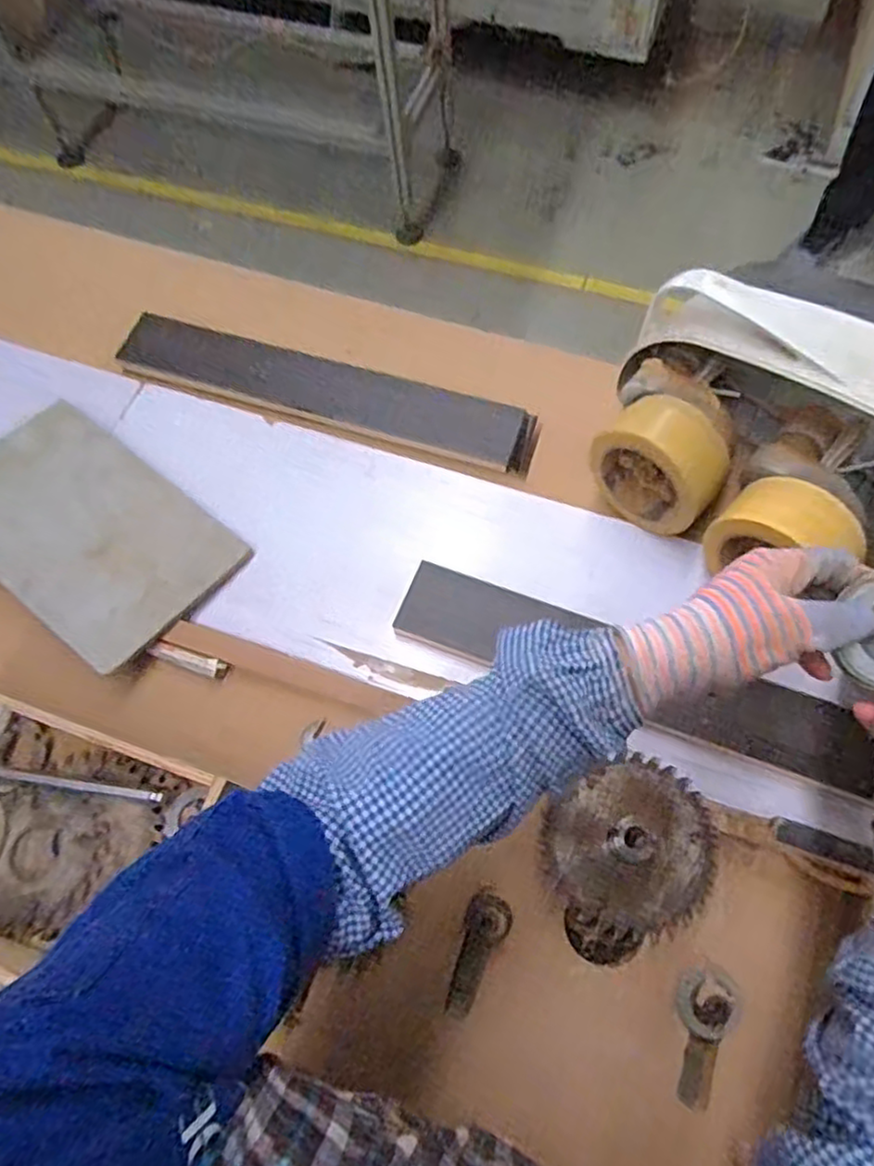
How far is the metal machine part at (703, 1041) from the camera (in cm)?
50.9
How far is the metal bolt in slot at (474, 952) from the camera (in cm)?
53.0
